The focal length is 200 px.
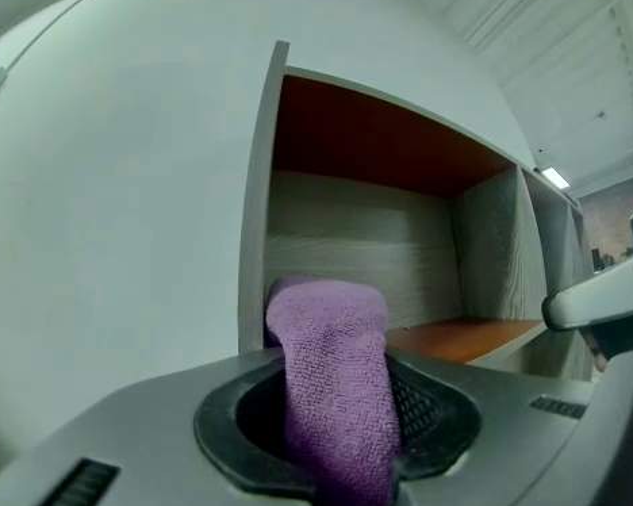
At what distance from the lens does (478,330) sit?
186mm

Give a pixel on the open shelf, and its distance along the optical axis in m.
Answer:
[375, 233], 0.263 m

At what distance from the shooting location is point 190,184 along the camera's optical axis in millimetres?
223

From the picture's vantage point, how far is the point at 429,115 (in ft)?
0.47

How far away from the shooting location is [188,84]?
238 millimetres

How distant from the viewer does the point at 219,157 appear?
236 mm

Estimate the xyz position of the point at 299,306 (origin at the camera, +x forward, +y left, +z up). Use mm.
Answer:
(98, 8, -26)

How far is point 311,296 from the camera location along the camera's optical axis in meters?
0.10

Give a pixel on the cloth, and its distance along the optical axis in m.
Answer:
(336, 395), 0.079 m

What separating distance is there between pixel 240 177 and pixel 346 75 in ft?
1.00

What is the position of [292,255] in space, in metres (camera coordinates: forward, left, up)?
(0.231, 0.027, -0.002)

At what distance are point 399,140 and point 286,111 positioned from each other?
0.379 ft

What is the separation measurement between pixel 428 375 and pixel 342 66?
48.9 cm

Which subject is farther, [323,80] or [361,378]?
[323,80]

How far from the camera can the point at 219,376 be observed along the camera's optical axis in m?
0.07

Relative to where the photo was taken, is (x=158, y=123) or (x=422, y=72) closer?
(x=158, y=123)

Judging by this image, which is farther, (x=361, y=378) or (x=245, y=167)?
(x=245, y=167)

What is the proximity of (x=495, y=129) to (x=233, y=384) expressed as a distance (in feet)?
2.74

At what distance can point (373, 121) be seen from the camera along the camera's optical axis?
0.16 metres
